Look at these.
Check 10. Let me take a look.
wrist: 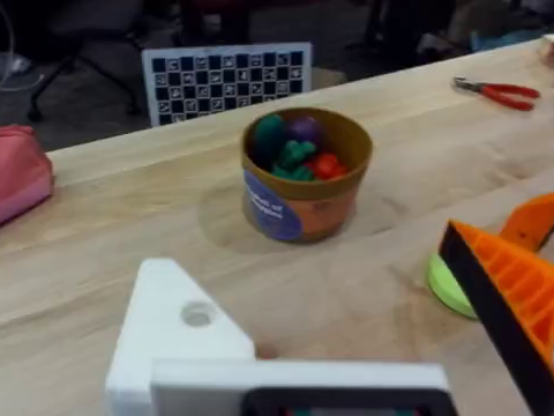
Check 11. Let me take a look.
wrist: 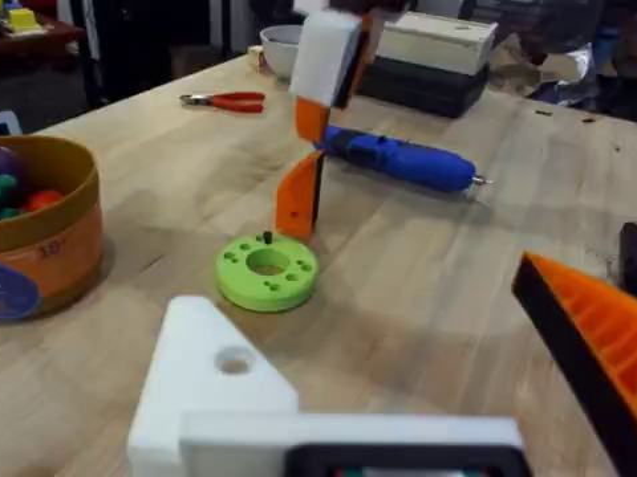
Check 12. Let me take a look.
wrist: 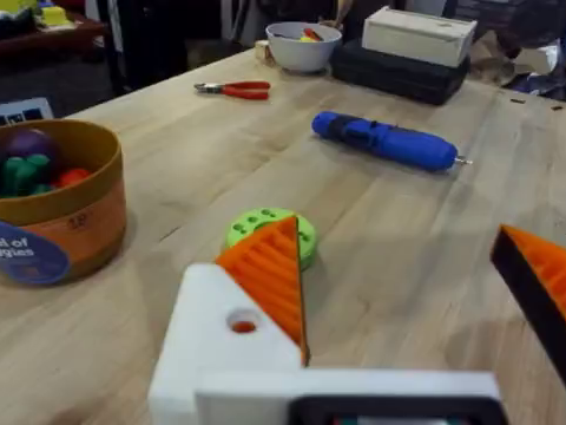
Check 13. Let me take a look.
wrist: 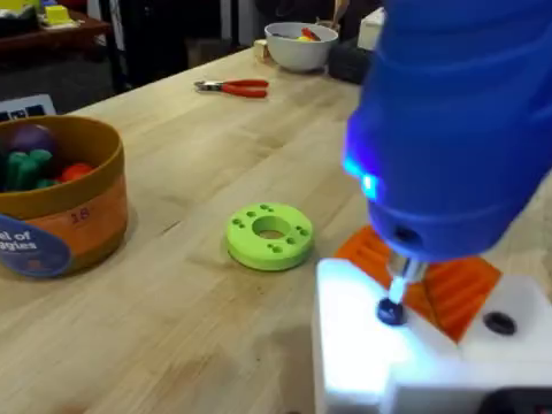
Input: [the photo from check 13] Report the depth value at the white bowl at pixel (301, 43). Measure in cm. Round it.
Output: ~81 centimeters
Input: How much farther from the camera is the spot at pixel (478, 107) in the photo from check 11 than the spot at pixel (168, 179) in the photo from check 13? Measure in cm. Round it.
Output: 33 centimeters
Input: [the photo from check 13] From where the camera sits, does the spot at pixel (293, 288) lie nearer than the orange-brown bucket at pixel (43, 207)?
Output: No
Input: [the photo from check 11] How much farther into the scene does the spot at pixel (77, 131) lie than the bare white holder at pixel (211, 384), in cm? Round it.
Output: ~52 centimeters
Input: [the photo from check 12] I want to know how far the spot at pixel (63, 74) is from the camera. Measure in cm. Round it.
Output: ~336 centimeters
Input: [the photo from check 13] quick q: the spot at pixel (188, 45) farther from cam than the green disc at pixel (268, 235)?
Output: Yes
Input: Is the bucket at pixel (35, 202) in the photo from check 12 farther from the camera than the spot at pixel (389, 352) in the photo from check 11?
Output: No
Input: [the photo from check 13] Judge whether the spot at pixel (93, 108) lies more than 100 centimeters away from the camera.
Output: No
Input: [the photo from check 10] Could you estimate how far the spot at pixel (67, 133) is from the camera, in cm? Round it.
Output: ~227 centimeters
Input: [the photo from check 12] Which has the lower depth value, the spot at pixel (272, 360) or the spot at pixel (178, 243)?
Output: The spot at pixel (272, 360)
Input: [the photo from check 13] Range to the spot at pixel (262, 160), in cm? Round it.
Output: ~57 centimeters
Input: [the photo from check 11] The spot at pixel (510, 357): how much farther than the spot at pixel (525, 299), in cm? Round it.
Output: ~20 centimeters
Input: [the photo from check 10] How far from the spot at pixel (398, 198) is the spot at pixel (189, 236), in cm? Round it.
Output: ~26 centimeters
